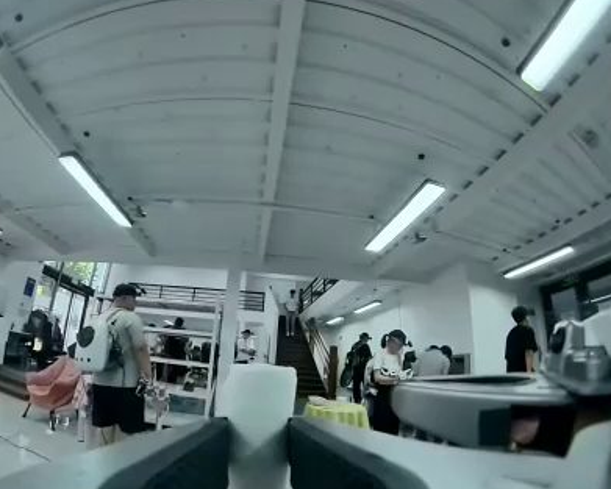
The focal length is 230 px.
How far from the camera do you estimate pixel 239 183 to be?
247.0cm

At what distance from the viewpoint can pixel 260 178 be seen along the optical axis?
243.7 cm

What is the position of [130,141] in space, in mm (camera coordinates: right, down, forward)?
(-1507, -1037, 1787)

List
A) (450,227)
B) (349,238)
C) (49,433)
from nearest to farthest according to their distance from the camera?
1. (49,433)
2. (450,227)
3. (349,238)

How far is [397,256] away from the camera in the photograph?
145.52 inches

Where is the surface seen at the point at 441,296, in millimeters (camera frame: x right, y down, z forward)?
(2488, 821, 4101)

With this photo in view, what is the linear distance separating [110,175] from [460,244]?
467.1 cm

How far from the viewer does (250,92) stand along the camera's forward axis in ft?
5.344

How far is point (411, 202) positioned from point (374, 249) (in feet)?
2.832

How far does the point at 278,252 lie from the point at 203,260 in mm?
1281

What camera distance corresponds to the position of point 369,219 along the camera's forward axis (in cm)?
300.5

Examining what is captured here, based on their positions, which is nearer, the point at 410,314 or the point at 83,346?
the point at 83,346

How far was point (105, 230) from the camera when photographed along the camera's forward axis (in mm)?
2958

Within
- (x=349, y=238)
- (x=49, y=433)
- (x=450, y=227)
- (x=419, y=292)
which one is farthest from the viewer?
(x=419, y=292)

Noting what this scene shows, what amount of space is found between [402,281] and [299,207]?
8.698 ft

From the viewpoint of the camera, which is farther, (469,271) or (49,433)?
(469,271)

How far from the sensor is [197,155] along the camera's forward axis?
2.084 m

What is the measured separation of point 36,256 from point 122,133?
393.2cm

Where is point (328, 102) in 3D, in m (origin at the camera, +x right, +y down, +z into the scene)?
(0.201, -1.057, 1.741)

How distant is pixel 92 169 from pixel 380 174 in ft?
9.702

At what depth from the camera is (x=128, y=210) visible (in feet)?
8.525

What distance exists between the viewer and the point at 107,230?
296.0 centimetres

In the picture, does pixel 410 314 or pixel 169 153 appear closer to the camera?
pixel 169 153
